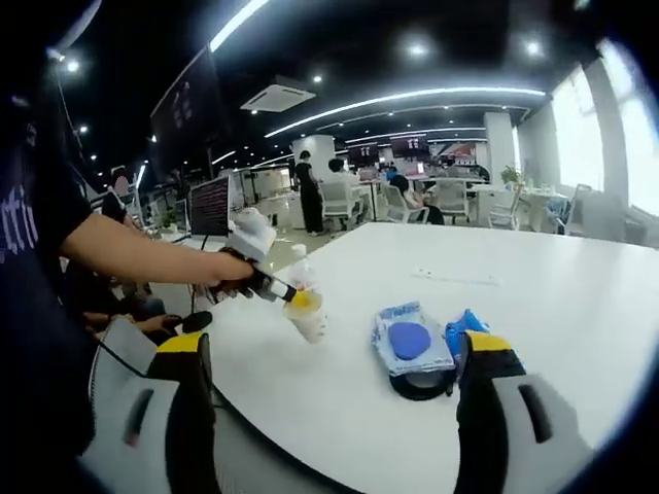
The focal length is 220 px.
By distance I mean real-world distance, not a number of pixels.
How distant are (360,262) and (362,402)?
541 mm

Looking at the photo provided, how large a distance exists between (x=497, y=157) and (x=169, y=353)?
6027 millimetres

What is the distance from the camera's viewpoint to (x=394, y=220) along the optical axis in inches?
107.88

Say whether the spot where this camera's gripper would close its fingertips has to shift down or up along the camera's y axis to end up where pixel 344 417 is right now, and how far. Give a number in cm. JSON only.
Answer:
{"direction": "down", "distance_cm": 20.0}

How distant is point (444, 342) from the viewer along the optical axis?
0.316 meters

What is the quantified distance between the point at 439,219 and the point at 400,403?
8.742 feet

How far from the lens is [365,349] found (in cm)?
37.8

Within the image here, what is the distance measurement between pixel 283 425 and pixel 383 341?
238mm

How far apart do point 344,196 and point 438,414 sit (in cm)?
294.9

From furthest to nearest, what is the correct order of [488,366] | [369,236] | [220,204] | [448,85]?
1. [448,85]
2. [369,236]
3. [220,204]
4. [488,366]

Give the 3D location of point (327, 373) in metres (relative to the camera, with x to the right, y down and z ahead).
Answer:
(-0.010, 0.231, 0.332)

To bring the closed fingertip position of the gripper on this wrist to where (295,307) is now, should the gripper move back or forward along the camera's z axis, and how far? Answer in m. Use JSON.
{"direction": "forward", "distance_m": 0.217}

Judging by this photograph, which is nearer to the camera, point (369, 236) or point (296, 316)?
point (296, 316)

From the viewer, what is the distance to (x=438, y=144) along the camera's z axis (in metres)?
5.036

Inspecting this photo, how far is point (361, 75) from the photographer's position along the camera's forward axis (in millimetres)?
2762

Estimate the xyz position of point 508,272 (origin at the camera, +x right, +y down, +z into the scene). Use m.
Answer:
(0.551, 0.096, 0.519)

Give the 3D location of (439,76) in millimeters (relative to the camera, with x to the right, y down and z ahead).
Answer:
(1784, -2801, 2557)

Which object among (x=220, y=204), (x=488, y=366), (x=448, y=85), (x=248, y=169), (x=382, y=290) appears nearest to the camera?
(x=488, y=366)

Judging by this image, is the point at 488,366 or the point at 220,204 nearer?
the point at 488,366

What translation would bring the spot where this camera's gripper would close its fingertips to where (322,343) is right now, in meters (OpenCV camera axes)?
(-0.034, 0.153, 0.284)

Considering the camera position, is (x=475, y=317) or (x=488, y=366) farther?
(x=475, y=317)

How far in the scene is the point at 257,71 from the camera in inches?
86.39

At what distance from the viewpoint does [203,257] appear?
0.281 metres

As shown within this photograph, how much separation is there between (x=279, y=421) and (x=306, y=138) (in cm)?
623.6

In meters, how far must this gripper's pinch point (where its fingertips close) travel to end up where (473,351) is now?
0.075

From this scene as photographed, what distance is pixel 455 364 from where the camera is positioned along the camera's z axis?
0.887 feet

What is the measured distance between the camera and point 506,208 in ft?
7.214
